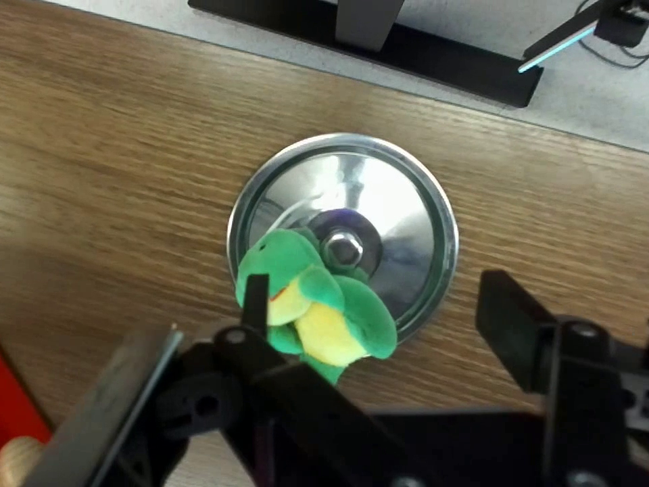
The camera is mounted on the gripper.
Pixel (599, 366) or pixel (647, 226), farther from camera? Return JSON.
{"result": "pixel (647, 226)"}
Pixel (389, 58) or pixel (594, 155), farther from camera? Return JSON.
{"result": "pixel (389, 58)"}
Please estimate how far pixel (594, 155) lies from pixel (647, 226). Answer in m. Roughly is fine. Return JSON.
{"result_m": 0.04}
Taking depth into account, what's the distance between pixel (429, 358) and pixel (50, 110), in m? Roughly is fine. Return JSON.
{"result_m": 0.21}
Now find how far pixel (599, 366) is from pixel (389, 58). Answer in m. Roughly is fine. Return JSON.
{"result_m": 0.88}
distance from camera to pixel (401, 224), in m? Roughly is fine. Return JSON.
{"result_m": 0.23}
